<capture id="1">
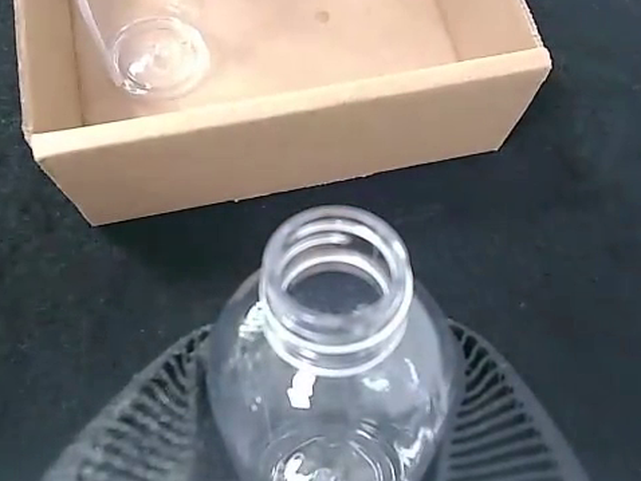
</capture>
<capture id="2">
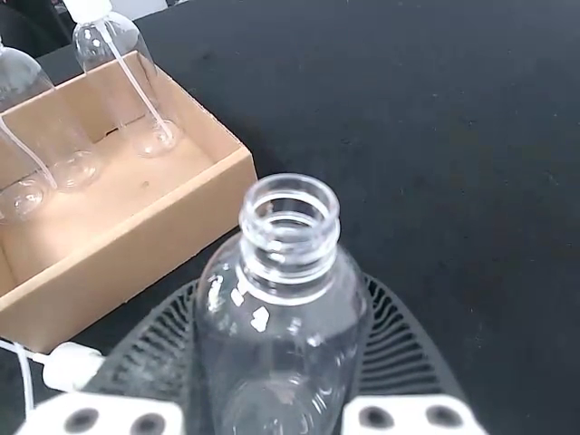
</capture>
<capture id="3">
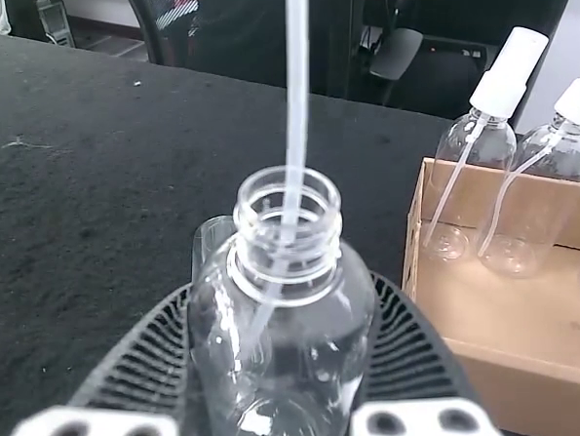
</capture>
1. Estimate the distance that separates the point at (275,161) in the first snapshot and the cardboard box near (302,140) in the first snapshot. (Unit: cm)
1.3
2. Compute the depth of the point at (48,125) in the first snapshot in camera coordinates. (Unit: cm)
17.7
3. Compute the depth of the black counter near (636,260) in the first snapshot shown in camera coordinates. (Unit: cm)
20.9
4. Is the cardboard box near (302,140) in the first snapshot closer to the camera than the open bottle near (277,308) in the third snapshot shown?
no
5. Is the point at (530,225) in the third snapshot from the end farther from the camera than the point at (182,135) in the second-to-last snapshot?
no
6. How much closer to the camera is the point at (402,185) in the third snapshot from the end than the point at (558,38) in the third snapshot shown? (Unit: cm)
128.3
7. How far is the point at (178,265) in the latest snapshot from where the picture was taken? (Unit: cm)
27.4
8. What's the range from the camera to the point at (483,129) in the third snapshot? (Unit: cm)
24.0
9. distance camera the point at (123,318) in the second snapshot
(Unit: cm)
22.5
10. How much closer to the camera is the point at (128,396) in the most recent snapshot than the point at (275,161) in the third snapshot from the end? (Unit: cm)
10.2
